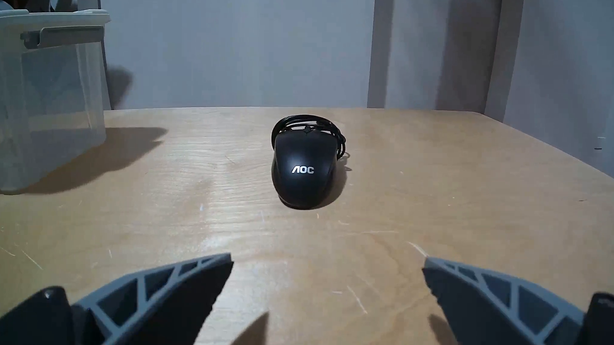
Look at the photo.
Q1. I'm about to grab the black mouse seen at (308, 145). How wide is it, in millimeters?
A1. ~53 millimeters

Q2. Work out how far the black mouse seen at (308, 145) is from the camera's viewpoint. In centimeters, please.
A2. ~25.2 centimeters

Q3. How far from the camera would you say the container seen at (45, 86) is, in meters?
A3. ~0.244 meters

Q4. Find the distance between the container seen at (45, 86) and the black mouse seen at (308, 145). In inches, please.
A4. ~10.8 inches

